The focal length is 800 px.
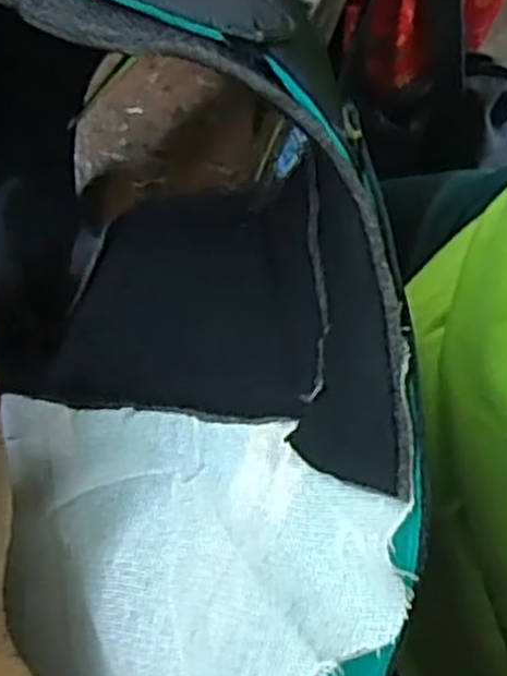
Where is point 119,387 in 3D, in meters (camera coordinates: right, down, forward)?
(-0.042, 0.016, 0.244)

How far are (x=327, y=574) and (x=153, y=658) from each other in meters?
0.047

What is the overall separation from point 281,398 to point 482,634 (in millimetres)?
129

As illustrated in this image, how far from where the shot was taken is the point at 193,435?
0.235m

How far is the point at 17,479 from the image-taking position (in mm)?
226

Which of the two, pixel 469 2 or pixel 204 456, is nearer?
pixel 204 456

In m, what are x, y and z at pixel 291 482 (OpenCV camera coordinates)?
(0.010, 0.039, 0.215)

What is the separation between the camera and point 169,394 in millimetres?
240

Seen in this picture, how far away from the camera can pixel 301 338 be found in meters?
0.224

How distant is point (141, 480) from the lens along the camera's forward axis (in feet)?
0.739

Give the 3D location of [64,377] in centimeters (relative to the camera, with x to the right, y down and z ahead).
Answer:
(-6.0, 1.3, 24.6)

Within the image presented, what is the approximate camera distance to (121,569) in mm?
203

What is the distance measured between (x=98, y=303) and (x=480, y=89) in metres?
0.663

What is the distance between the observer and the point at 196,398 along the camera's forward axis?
0.238 meters

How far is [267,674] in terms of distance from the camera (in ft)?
0.552

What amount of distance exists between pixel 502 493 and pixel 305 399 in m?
0.085

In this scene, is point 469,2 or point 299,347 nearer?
point 299,347

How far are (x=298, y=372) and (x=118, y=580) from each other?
74 mm

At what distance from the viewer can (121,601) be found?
198 millimetres

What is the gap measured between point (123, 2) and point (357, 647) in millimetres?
153

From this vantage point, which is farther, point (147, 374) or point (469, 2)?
point (469, 2)
